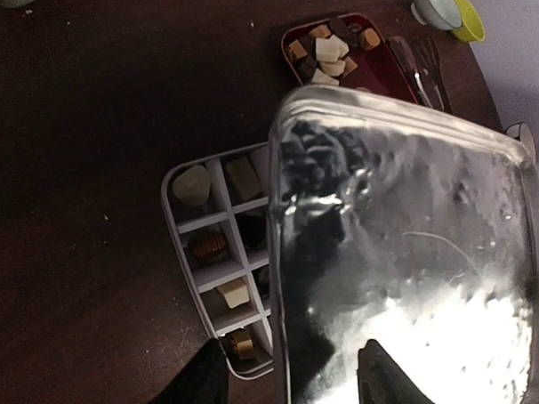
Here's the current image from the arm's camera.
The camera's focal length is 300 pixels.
- Looking at the image, does the white divided box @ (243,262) sit to the right of the end effector? Write 1 for yes and 0 for no.
- 0
- Looking at the image, does the red tray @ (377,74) sit to the right of the end effector? Write 1 for yes and 0 for no.
- 1
- Robot self-check: advance 8 centimetres in gripper direction; still short of the white divided box? Write 1 for yes and 0 for no.
- 1
- By how much should the gripper move forward to bring its tips level with the red tray?
- About 34.7 centimetres
